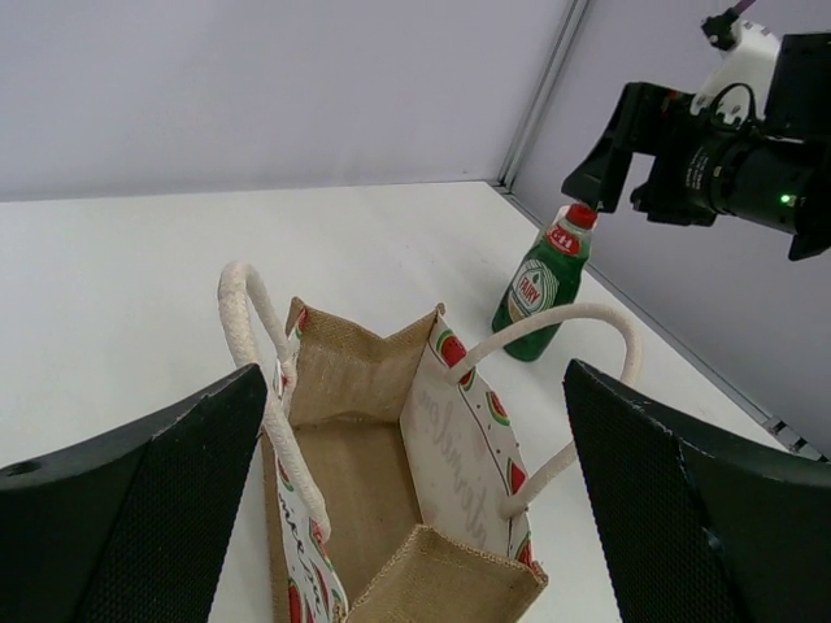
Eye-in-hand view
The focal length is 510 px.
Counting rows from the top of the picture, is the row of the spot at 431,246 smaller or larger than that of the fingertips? The row number is smaller for the spot at 431,246.
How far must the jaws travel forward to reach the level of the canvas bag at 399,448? 4.7 inches along the approach axis.
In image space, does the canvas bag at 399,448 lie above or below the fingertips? The canvas bag at 399,448 appears below the fingertips in the image.
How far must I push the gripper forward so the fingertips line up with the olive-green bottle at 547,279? I'd say 11.8 inches.
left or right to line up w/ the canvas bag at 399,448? Confirmed: left.
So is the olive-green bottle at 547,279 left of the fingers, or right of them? The olive-green bottle at 547,279? right.
